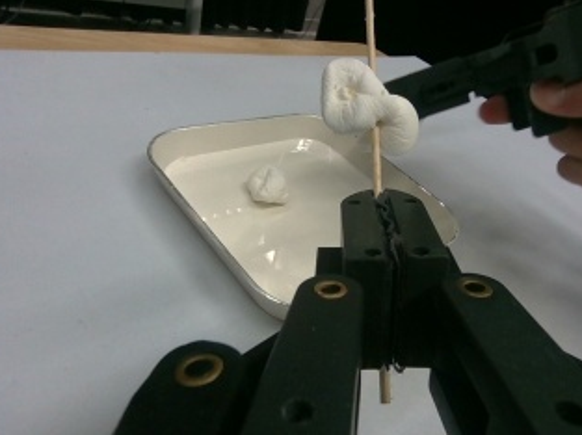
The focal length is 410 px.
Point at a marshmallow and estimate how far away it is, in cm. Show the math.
Position in the image: (266, 184)
Endpoints: (246, 184), (287, 184)
Apparent size = 287 - 246 = 41 px
Physical size: about 2.4 cm
Depth = focal length * physical size / apparent size = 410 * 2.4 / 41 = 24.0 cm
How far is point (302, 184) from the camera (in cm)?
26.7
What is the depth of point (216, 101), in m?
0.323
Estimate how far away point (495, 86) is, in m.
0.191
